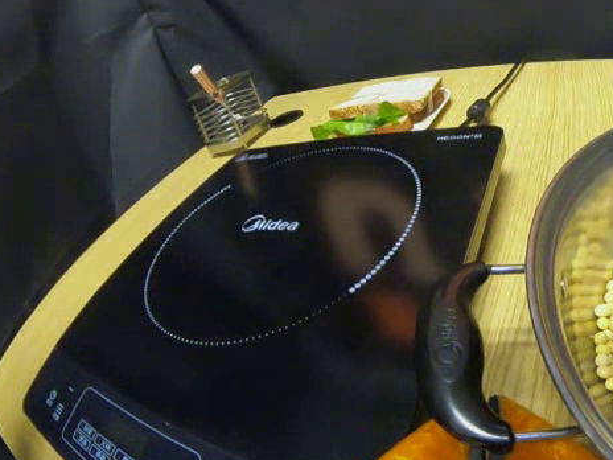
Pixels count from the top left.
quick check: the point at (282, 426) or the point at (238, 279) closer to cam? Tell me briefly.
The point at (282, 426).

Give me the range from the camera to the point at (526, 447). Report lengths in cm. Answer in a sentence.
Its depth is about 9.1 centimetres.

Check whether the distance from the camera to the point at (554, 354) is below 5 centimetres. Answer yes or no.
No

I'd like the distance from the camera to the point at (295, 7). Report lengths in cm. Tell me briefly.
Roughly 70.0 centimetres from the viewpoint.

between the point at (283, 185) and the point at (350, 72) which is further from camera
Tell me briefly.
Looks like the point at (350, 72).

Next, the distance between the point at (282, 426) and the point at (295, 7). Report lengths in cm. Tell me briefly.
Around 77.7 centimetres.

